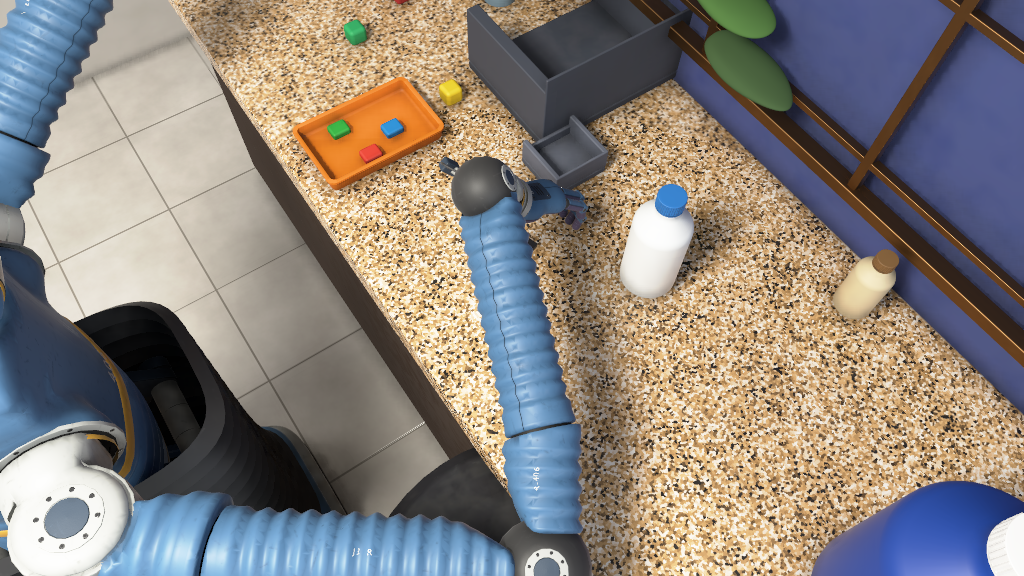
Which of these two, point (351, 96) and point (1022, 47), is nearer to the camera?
point (1022, 47)

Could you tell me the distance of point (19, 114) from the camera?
1089 millimetres

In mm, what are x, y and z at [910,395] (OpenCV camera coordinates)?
(601, 162, 1211)

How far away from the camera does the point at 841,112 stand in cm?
121.0

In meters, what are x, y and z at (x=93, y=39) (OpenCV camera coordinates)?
(-0.593, -0.352, 1.138)

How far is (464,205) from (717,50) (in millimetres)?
486

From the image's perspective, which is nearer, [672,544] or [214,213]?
[672,544]

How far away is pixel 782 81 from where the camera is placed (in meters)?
1.19

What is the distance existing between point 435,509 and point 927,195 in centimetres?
84.0

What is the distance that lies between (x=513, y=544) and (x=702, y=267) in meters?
0.60

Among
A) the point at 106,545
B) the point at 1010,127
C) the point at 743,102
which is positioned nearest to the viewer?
the point at 106,545

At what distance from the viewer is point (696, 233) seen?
134.8 centimetres

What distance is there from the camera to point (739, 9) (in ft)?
3.75

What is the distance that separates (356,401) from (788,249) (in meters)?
1.25

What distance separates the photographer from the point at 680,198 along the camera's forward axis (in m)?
1.11

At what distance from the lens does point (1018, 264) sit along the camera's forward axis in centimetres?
107.9

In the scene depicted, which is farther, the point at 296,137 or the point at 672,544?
the point at 296,137

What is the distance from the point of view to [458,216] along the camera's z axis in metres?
1.36

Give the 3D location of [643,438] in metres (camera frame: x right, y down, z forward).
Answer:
(0.192, 0.219, 1.170)

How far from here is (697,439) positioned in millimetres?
1171

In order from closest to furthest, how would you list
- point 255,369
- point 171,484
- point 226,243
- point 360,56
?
point 171,484, point 360,56, point 255,369, point 226,243

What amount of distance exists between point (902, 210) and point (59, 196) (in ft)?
7.70

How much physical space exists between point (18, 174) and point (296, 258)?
1.27 m
